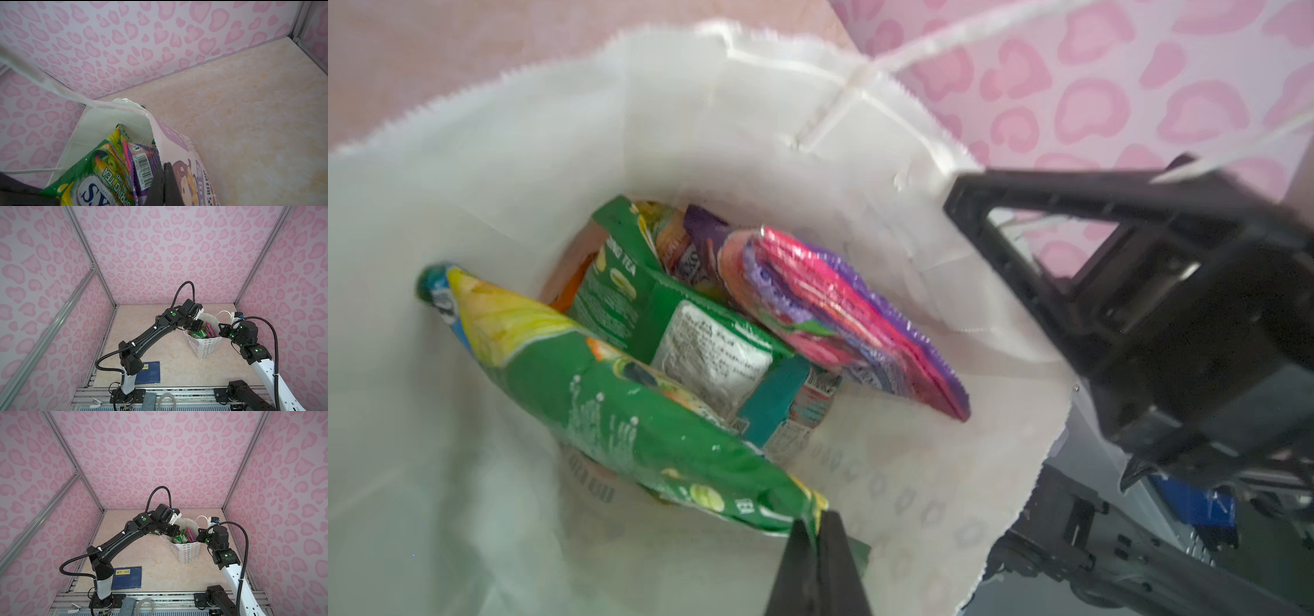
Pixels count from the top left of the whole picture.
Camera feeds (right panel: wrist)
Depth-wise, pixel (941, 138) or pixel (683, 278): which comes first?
Pixel (941, 138)
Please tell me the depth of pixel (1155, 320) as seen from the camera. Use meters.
Around 0.124 meters
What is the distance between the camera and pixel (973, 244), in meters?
Around 0.150 meters
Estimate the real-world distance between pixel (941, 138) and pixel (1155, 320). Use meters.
Around 0.088 meters
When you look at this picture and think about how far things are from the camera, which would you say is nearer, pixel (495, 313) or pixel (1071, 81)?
Pixel (495, 313)
